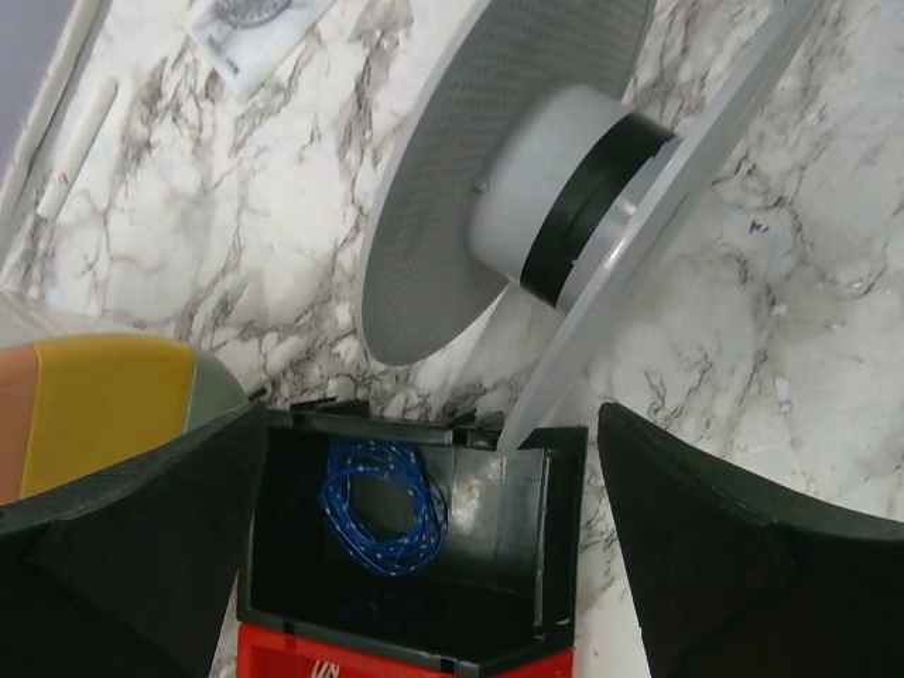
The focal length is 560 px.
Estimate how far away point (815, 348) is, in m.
0.289
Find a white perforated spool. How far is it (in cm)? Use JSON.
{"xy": [516, 50], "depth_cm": 16.4}
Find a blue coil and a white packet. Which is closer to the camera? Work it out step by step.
Blue coil: pixel (390, 462), depth ≈ 34.8 cm
White packet: pixel (246, 36), depth ≈ 39.2 cm
Compare the depths: 34.8 < 39.2
Answer: blue coil
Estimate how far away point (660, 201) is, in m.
0.128
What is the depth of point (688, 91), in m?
0.307
